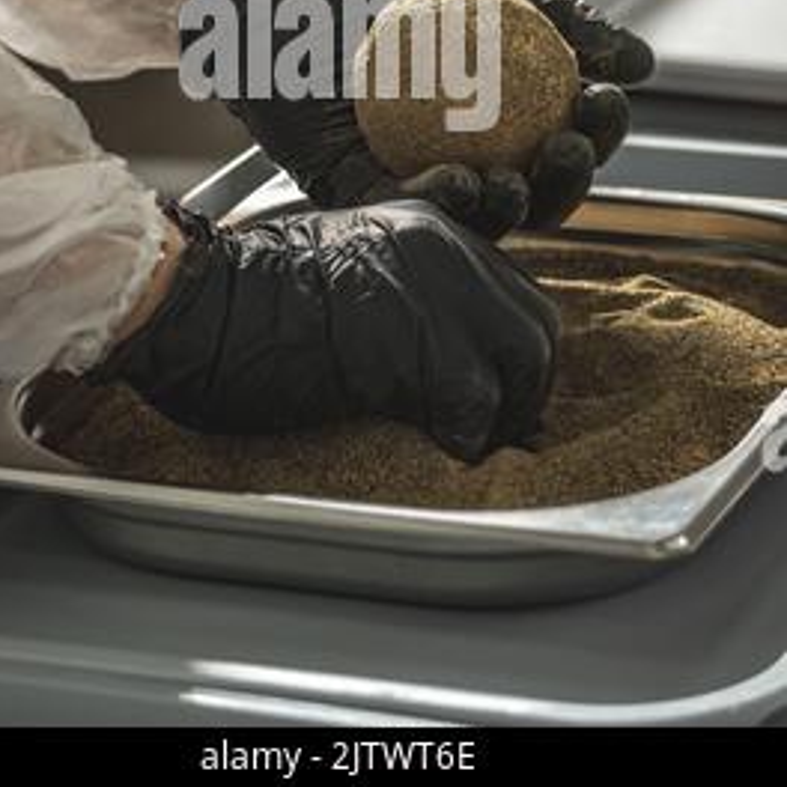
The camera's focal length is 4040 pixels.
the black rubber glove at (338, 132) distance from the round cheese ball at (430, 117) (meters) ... 0.10
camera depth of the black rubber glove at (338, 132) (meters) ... 1.56
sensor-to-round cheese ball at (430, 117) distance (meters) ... 1.46
